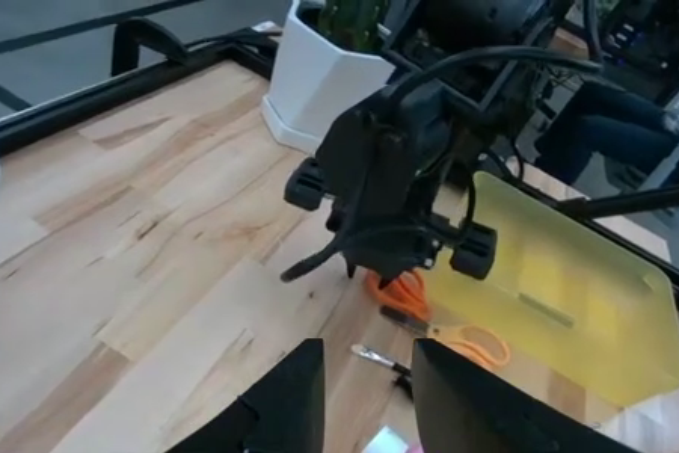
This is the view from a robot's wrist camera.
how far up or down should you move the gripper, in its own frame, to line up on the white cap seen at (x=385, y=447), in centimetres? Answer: The up/down move of the end effector in its own frame that lines it up with the white cap seen at (x=385, y=447) is 16.8 centimetres down.
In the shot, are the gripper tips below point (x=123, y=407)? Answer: No.
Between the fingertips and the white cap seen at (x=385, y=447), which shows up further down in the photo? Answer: The white cap seen at (x=385, y=447) is further down in the photo.
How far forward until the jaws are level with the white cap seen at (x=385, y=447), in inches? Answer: 7.0 inches forward.
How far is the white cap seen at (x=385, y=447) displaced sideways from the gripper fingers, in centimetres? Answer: For the white cap seen at (x=385, y=447): 2.7 centimetres to the right.
